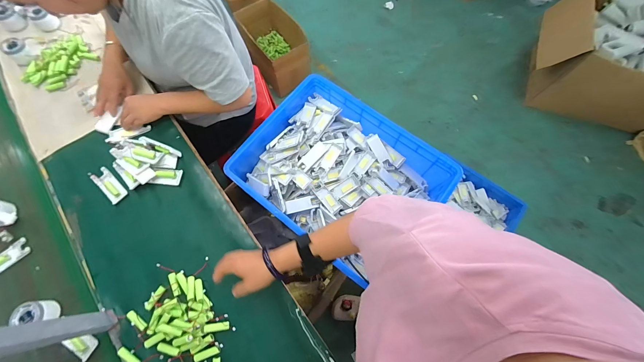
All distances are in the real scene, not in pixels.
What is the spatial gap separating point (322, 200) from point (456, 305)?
62.5 cm

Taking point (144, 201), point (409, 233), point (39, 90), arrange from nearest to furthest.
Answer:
point (409, 233) < point (144, 201) < point (39, 90)

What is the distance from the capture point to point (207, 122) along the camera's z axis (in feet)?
3.018

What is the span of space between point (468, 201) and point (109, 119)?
140.6cm

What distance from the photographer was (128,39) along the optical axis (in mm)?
667

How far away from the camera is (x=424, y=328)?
21.5 centimetres

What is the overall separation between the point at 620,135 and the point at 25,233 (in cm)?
253.9

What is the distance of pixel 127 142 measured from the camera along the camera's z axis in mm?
683

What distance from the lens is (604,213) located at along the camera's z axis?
1.373 m

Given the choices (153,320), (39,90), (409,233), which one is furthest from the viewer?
(39,90)

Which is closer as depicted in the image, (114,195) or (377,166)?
(114,195)

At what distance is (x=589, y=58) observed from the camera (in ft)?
4.604

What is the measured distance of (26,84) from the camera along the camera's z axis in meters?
0.815

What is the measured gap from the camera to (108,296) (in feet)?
1.993

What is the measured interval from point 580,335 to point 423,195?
0.732 meters

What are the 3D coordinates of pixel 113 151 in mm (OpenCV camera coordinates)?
(-517, -73, 673)

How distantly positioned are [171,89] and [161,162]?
0.866 feet

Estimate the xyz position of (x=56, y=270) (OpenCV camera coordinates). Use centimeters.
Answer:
(-64.4, 21.6, 65.9)

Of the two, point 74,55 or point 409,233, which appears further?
point 74,55

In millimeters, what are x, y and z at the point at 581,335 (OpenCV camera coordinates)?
(141, 84, 147)

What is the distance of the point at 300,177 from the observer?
0.814 m

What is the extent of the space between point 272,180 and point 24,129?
0.716 m

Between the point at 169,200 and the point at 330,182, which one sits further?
the point at 330,182
